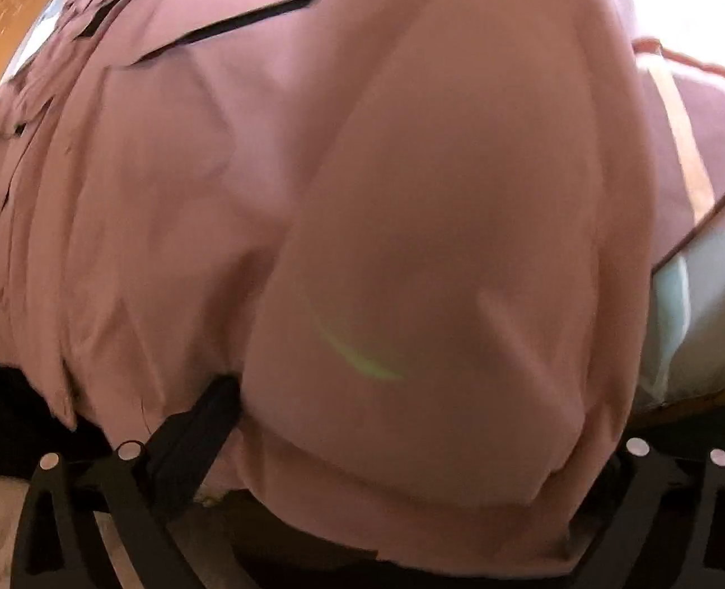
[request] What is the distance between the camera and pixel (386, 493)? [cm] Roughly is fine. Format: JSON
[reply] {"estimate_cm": 10}
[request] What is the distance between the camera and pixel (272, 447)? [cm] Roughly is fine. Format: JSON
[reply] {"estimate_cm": 11}
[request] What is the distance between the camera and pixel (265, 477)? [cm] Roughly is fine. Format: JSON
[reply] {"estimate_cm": 11}
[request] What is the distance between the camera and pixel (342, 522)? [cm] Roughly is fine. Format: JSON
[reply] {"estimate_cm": 10}
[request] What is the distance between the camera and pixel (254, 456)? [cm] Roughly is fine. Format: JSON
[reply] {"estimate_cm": 11}
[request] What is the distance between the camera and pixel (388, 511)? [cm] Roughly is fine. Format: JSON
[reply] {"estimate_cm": 9}
